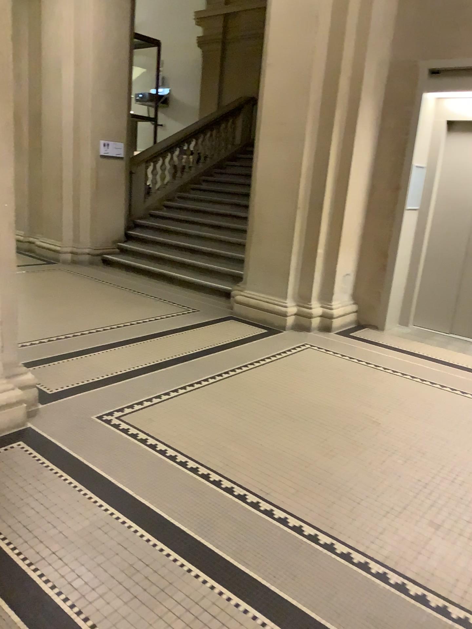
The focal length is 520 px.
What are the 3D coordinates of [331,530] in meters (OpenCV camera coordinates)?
(0.43, 0.99, 2.32)

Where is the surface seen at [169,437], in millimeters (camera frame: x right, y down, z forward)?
(-376, 747, 3008)

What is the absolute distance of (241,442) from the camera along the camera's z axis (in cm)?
302

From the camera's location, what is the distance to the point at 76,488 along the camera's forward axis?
2.44 m

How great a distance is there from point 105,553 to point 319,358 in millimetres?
2808

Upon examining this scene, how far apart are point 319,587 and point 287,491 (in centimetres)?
62

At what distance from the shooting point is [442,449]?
10.3ft

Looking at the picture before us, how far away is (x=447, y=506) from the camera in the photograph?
2.58 meters

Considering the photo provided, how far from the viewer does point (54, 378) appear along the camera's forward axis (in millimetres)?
3635

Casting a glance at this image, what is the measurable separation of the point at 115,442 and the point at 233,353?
5.73 feet

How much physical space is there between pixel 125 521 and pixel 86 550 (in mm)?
225

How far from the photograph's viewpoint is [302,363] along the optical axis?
4379 mm

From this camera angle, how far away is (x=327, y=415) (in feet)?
11.4

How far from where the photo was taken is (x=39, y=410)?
3.14 metres

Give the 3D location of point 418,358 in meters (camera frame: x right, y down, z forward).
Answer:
(1.66, 0.46, 4.75)

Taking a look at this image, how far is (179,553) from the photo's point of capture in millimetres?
2104

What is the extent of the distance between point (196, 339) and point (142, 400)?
136 centimetres

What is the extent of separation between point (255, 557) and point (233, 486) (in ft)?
1.63
